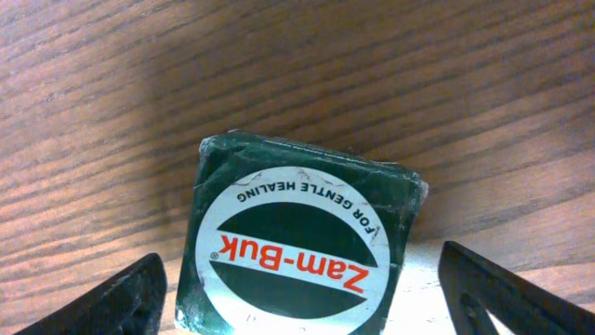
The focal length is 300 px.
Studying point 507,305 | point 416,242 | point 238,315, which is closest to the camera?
point 507,305

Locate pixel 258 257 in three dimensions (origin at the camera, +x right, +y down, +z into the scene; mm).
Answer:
(-10, 26, 85)

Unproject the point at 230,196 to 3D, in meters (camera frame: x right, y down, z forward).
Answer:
(-0.018, 0.009, 0.084)

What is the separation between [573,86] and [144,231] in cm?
15.9

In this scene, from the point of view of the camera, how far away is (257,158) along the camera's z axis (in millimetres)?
83

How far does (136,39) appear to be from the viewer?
0.108m

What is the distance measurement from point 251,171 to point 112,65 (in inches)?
2.85

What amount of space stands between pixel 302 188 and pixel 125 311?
0.053 meters

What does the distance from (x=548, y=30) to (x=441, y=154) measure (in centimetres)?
5.1

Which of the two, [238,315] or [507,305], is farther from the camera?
[238,315]

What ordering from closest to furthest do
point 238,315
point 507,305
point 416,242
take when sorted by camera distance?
point 507,305 < point 238,315 < point 416,242

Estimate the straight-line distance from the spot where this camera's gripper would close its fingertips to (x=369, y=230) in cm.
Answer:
3.0

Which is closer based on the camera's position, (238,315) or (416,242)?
(238,315)

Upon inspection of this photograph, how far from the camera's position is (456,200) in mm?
105

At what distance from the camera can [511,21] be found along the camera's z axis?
9.7 cm

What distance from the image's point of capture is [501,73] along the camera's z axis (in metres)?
0.099

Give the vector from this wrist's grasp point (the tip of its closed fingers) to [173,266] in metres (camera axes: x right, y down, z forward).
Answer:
(-0.048, 0.005, 0.023)

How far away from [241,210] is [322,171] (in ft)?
0.082

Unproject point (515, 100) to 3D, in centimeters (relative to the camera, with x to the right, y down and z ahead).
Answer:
(7.4, -2.2, 10.0)

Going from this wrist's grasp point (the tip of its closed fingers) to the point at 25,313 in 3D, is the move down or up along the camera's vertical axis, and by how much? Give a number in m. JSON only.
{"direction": "down", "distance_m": 0.027}

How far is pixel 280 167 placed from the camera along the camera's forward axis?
8.2 centimetres

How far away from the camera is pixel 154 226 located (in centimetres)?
11.7

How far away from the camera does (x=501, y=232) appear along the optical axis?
10.5 cm

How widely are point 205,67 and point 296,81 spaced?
33 millimetres

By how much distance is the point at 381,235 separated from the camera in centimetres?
8.2

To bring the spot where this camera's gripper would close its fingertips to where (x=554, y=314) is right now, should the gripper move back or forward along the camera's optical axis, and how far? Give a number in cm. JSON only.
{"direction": "back", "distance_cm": 3.9}

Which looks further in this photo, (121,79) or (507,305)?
(121,79)
